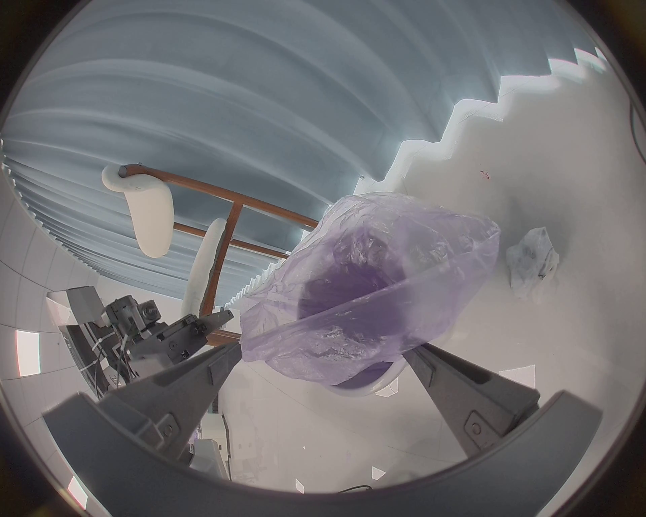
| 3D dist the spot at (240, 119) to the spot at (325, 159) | 29.4 centimetres |
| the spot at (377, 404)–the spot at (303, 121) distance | 69.2 centimetres |
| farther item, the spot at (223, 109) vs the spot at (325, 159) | the spot at (325, 159) |
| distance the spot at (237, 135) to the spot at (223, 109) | 8.9 centimetres |
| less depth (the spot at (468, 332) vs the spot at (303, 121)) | the spot at (468, 332) |
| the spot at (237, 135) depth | 40.6 centimetres |
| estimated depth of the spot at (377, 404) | 31.4 centimetres |
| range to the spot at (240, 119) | 38.7 centimetres |
